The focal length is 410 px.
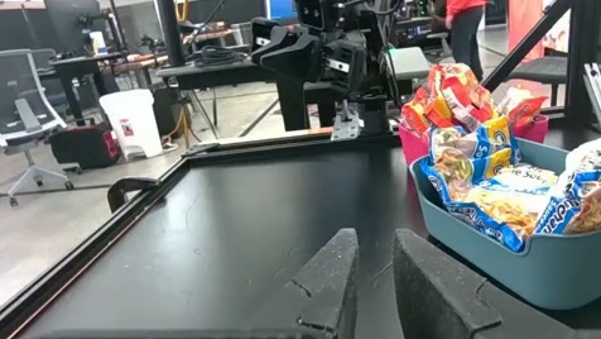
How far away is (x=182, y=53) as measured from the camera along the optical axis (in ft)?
4.196

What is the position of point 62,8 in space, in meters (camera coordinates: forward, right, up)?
(4.031, -2.215, 1.506)

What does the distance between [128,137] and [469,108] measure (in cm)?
410.5

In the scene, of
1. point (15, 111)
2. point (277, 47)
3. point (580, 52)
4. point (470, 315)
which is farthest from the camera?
point (15, 111)

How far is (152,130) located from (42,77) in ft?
3.311

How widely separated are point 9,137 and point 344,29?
3.765m

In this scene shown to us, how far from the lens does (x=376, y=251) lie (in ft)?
1.391

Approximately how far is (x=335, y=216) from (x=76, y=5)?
456.0 centimetres

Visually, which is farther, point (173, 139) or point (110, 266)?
point (173, 139)

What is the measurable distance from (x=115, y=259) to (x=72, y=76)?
13.548ft

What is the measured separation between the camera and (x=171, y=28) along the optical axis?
4.088ft

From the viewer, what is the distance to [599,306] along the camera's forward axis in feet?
0.959

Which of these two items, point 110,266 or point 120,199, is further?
point 120,199

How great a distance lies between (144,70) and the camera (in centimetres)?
478.1

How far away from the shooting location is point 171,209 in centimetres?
62.8

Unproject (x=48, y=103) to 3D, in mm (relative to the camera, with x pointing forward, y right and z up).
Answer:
(3795, -2205, 582)

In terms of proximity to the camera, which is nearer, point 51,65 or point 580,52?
point 580,52

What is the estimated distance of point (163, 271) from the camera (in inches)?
18.26

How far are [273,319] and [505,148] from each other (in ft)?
1.334

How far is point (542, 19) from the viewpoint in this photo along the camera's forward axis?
2.072 ft

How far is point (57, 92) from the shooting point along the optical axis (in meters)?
4.116

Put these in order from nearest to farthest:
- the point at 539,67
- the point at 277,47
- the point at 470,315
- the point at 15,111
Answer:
1. the point at 470,315
2. the point at 277,47
3. the point at 539,67
4. the point at 15,111

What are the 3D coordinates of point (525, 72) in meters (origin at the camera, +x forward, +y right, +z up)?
(1.966, 1.137, 0.489)
